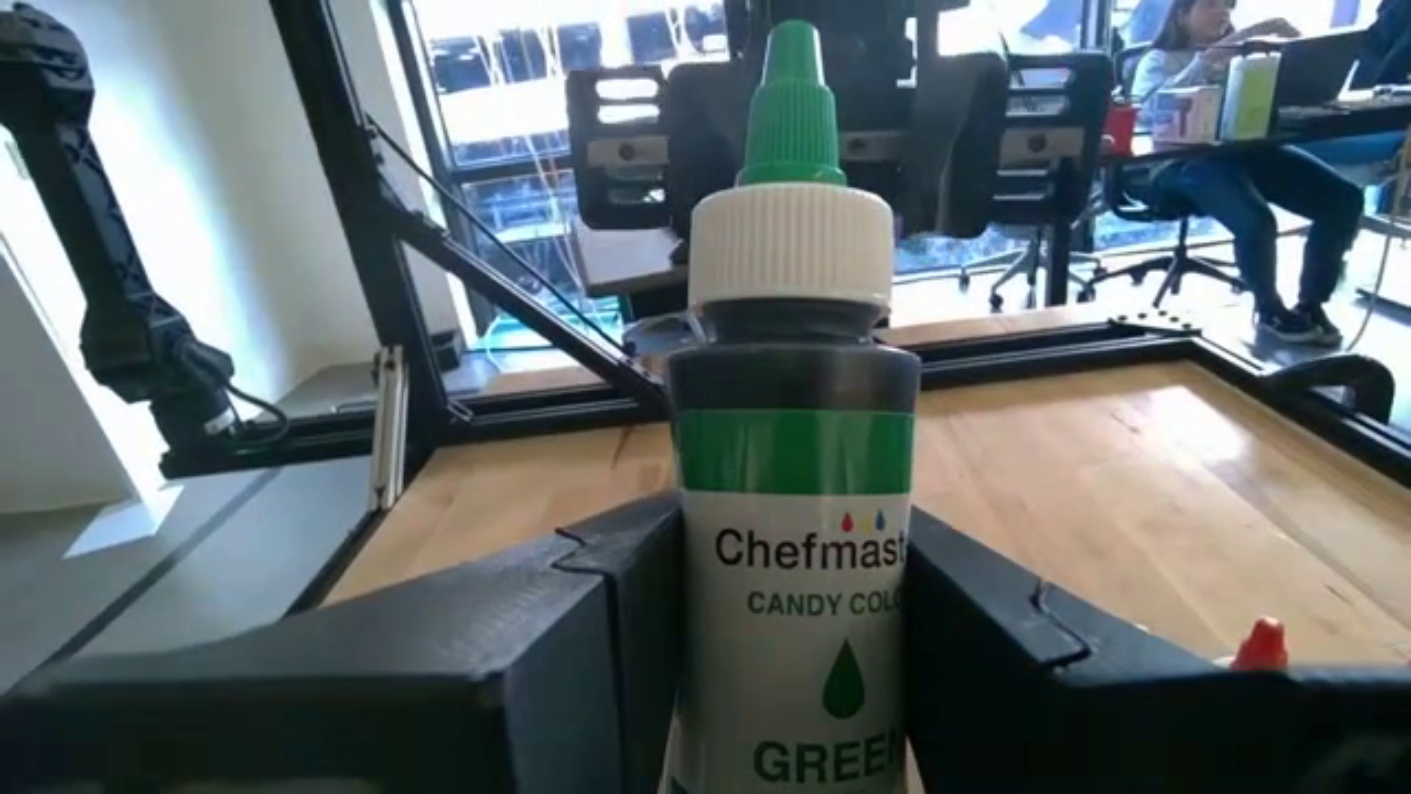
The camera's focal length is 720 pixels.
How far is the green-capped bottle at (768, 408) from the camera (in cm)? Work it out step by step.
Physical size ≈ 3.0 cm
Opposite edges: (673, 408), (913, 408)
Apparent size = 913 - 673 = 240 px
Distance = focal length · physical size / apparent size = 720 · 3.0 / 240 = 9.0 cm
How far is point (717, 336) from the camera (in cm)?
9.6
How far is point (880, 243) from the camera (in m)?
0.093
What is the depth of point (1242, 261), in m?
2.584
